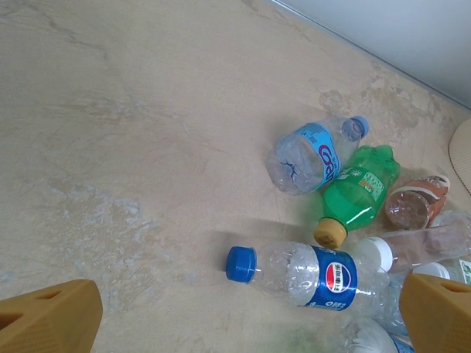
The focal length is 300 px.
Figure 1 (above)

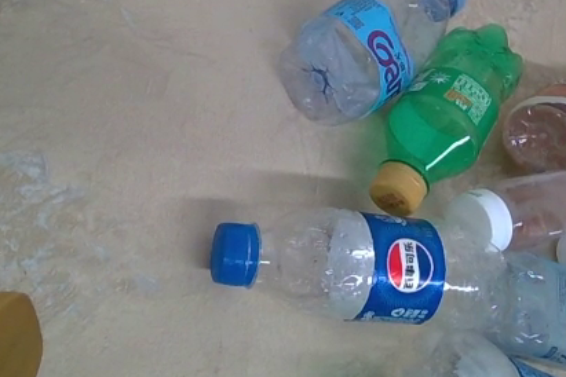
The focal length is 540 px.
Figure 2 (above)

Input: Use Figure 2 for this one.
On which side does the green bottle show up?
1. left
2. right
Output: 2
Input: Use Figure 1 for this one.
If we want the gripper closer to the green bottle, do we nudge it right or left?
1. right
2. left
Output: 1
